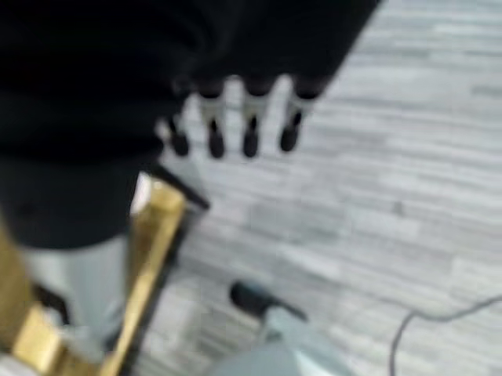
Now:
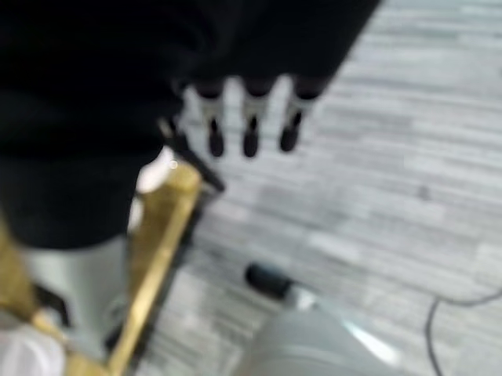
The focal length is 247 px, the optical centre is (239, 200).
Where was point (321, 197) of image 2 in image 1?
[301, 214]
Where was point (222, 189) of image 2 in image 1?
[206, 207]
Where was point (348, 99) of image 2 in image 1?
[326, 117]
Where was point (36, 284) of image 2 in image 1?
on the gripper
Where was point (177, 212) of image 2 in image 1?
[161, 233]
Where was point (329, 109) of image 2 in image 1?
[311, 127]
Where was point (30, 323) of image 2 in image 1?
[11, 353]
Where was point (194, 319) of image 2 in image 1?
[178, 339]
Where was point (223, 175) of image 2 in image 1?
[207, 194]
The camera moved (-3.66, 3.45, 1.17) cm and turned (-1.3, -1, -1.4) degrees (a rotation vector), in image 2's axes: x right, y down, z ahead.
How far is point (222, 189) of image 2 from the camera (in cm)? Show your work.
In image 1: (206, 207)
Lens distortion: small
Without the rotation = (206, 207) rotated by (1.3, 1, 1.4) degrees = (210, 201)
Shift in x = 210 - 222 = -12 px
Pixels from centre = 210 - 239 = -29 px
Depth = (focal length · move right - pixels from centre · move ahead) / shift = (247 · (-3.66) - (-29) · 1.17) / (-12) = (-904.02 - (-33.93)) / (-12) = -870.09 / (-12) = 72.5 cm
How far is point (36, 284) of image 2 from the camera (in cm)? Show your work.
In image 1: it moves with the camera, so can't triangulate
Estimated depth ≈ 11.7 cm
